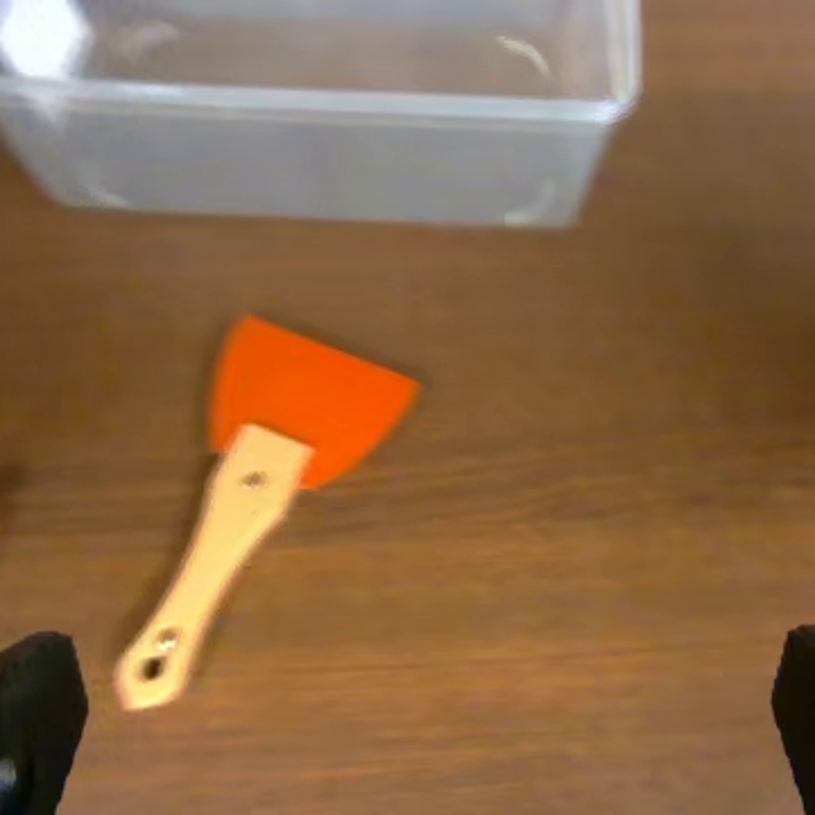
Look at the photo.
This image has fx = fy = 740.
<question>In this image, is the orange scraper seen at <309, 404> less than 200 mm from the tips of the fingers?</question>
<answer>no</answer>
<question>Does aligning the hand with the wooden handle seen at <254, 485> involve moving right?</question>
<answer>no</answer>
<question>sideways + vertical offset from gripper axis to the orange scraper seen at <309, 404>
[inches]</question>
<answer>left 2.4 in; down 3.2 in</answer>
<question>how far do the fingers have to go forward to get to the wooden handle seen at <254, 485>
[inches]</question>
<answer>~8.4 in</answer>
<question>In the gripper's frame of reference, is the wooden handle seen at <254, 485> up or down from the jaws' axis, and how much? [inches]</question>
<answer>down 4.1 in</answer>
